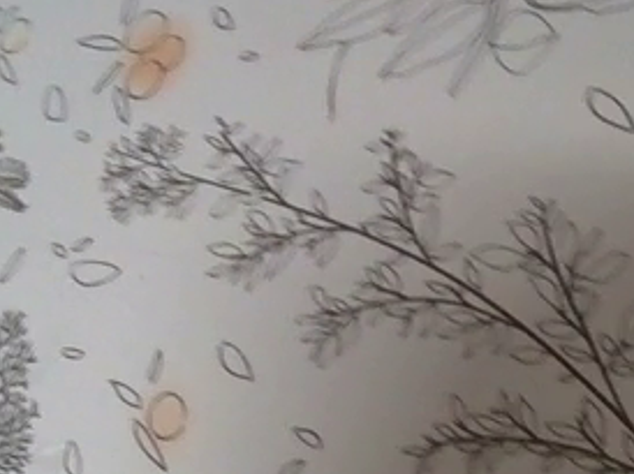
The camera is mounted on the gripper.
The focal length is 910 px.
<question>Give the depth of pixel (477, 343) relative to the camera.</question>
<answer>I'd say 4.5 in.</answer>
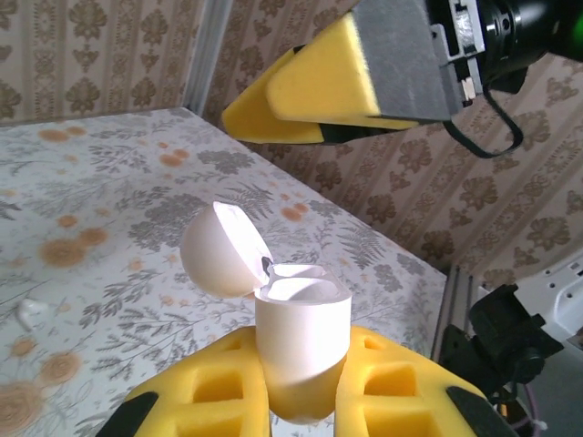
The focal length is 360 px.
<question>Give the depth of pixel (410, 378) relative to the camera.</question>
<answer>I'd say 2.7 in.</answer>
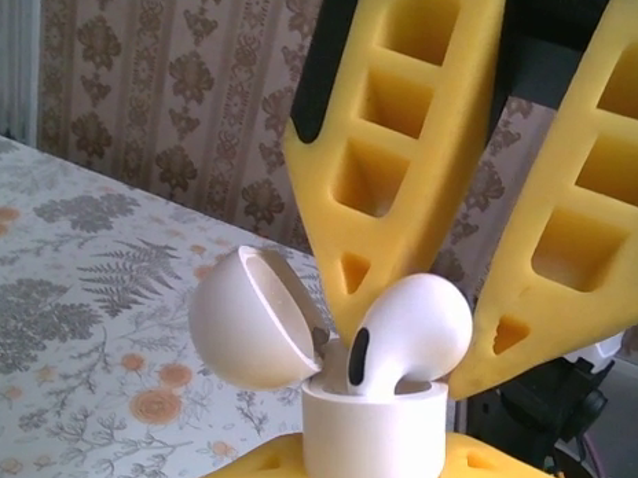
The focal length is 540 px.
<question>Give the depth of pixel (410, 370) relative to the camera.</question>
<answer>I'd say 2.9 in.</answer>
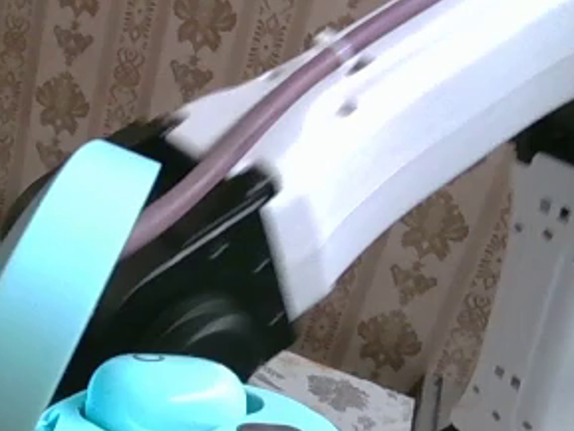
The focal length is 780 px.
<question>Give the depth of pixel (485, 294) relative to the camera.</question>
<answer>I'd say 31.8 in.</answer>
